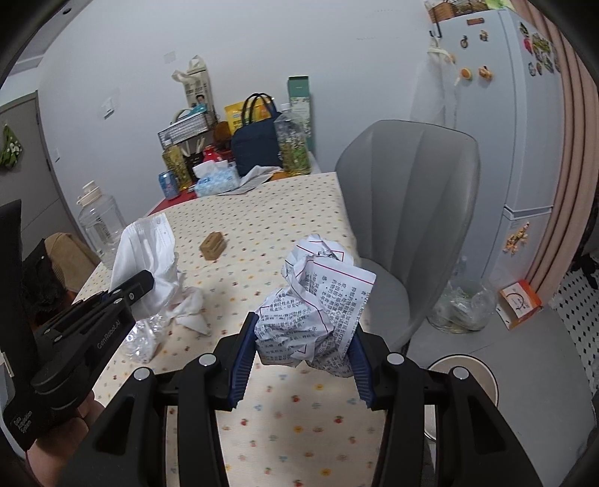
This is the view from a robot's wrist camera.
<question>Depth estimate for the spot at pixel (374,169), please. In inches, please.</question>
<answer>Approximately 25.5 in.</answer>
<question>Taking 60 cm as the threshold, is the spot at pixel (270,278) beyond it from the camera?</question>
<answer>No.</answer>
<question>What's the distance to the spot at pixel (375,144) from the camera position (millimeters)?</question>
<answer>623 mm, roughly.</answer>
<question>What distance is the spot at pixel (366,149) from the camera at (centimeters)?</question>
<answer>I'd say 64.1 cm.</answer>
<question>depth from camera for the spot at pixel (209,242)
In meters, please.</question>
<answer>It's about 0.392 m away.</answer>
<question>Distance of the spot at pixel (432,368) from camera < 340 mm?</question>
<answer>No.</answer>
